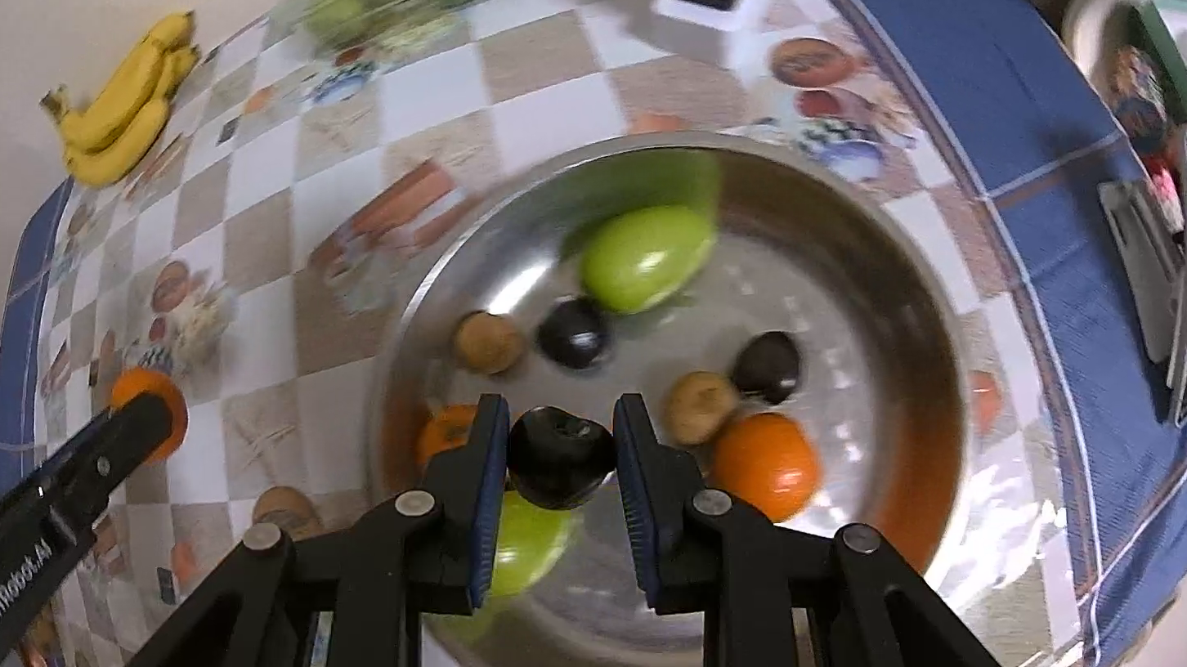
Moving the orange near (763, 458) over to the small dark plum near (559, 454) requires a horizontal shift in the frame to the left.
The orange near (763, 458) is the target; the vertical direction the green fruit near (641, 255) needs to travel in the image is down.
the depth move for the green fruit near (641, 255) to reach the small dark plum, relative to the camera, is closer
